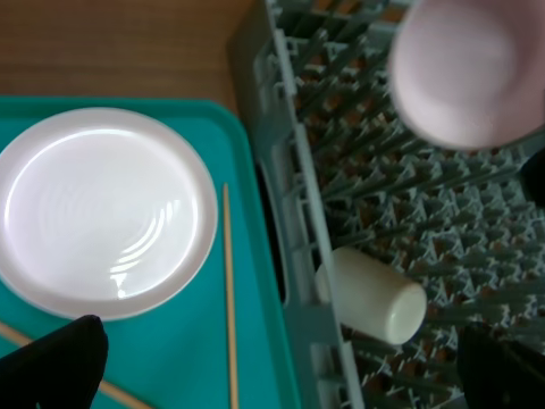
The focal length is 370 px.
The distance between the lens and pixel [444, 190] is 50 centimeters.
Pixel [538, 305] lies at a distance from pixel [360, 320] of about 36 centimeters.
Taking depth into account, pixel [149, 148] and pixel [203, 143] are 6 centimeters apart.
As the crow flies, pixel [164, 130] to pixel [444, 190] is 37 centimeters.
